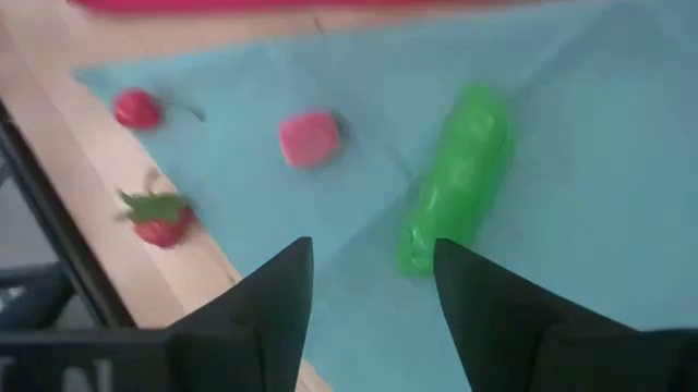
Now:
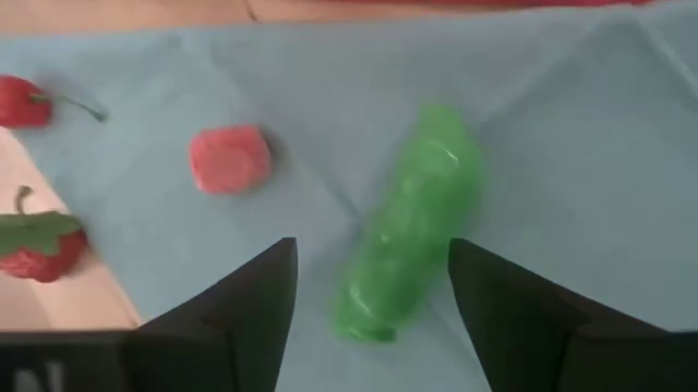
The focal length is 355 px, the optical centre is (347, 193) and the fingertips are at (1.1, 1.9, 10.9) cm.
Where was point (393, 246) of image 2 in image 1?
[444, 195]
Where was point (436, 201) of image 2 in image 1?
[475, 161]
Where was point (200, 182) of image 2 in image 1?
[288, 158]
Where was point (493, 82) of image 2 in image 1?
[520, 59]
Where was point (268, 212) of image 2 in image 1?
[340, 180]
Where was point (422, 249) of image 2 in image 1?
[468, 199]
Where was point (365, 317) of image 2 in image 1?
[423, 250]
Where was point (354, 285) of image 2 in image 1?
[415, 227]
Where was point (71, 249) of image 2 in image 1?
[184, 221]
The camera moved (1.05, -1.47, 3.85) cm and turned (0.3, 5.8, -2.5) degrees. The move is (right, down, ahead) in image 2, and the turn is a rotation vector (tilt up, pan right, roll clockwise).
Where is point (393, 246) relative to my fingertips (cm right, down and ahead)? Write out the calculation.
In image 1: (444, 195)
Lens distortion: small
Corrected for the turn = (444, 195) rotated by (-0.3, -5.8, 2.5) degrees = (406, 200)
Disparity in y = 200 - 246 = -46 px
Pixels from centre = 200 - 193 = 7 px
Depth = (focal length * move down - pixels from centre * move ahead) / disparity = (355 * (-1.47) - 7 * 3.85) / (-46) = (-521.85 - 26.95) / (-46) = -548.8 / (-46) = 11.9 cm
Right of the camera = (x - centre x) * depth / focal length = (393 - 347) * 11.9 / 355 = 1.5 cm
Down from the camera = (y - centre y) * depth / focal length = (246 - 193) * 11.9 / 355 = 1.8 cm
Offset = (right, down, depth) - fingertips = (1.5, 1.8, 11.9) - (1.1, 1.9, 10.9) = (0.4, -0.1, 1.0) cm
Is that point where the fingertips would close? maybe
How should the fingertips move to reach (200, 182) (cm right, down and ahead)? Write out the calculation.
In image 1: (288, 158)
Lens distortion: small
Corrected for the turn = (288, 158) rotated by (-0.3, -5.8, 2.5) degrees = (252, 156)
Disparity in x = 252 - 200 = 52 px
Pixels from centre = 252 - 347 = -95 px
Depth = (focal length * move right - pixels from centre * move ahead) / disparity = (355 * 1.05 - (-95) * 3.85) / 52 = (372.75 - (-365.75)) / 52 = 738.5 / 52 = 14.2 cm
Right of the camera = (x - centre x) * depth / focal length = (200 - 347) * 14.2 / 355 = -5.9 cm
Down from the camera = (y - centre y) * depth / focal length = (182 - 193) * 14.2 / 355 = -0.4 cm
Offset = (right, down, depth) - fingertips = (-5.9, -0.4, 14.2) - (1.1, 1.9, 10.9) = (-7.0, -2.3, 3.3) cm
Is that point where the fingertips would close? no
